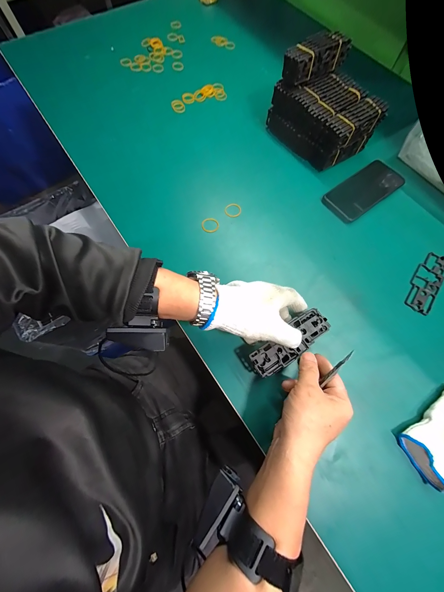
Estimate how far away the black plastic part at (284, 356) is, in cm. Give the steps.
Edge pixels: (255, 371), (322, 316)
Actual span ~ 12.7 cm
Apparent span = sqrt((322 - 255)**2 + (371 - 316)**2) = 87 px
Focal length ~ 230 px
Distance = focal length * actual span / apparent span = 230 * 12.7 / 87 = 33.6 cm
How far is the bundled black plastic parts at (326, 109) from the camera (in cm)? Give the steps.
Edge pixels: (289, 48), (349, 157)
Actual span ~ 24.5 cm
Apparent span = sqrt((349 - 289)**2 + (157 - 48)**2) = 124 px
Distance = focal length * actual span / apparent span = 230 * 24.5 / 124 = 45.4 cm
